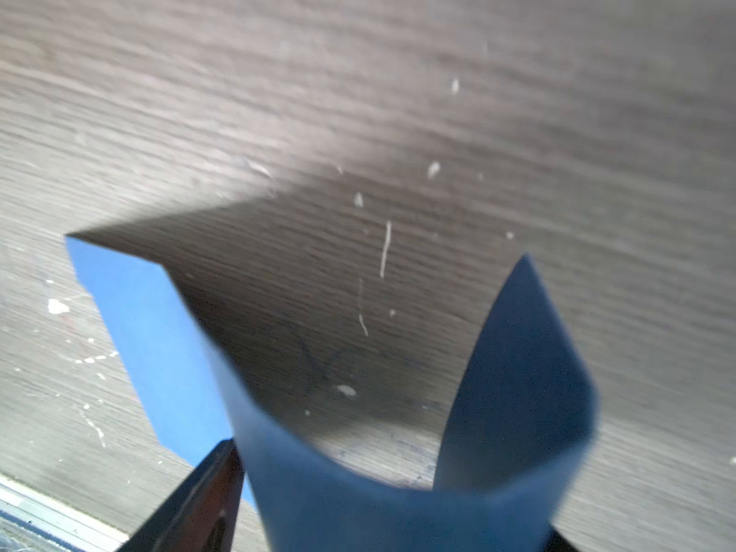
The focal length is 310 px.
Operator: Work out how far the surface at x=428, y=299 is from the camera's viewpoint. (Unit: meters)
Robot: Approximately 0.096 m
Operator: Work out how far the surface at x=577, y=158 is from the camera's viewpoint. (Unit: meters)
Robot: Approximately 0.073 m
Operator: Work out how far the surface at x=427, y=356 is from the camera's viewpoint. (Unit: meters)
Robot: Approximately 0.104 m
